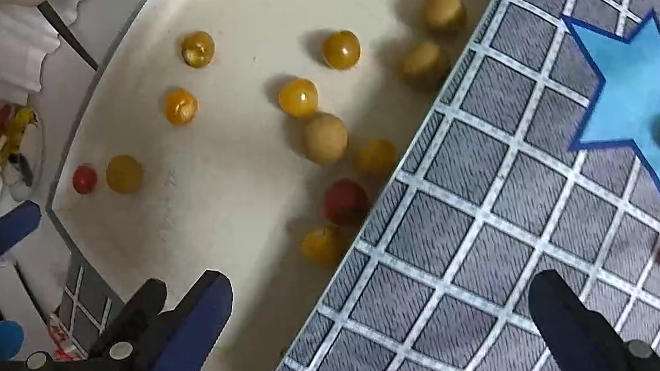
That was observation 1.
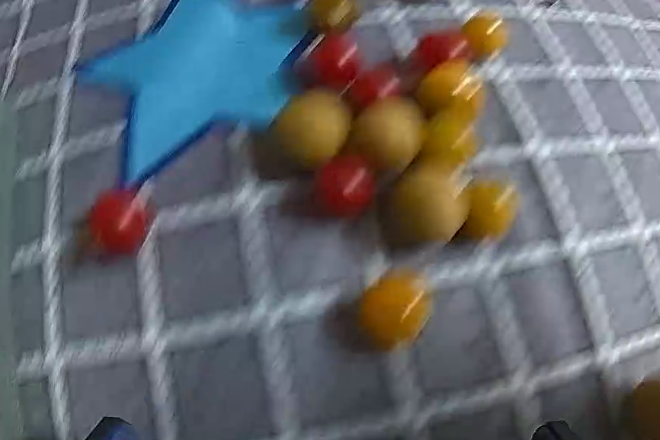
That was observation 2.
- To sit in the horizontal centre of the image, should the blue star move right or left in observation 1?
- left
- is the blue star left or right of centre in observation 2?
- left
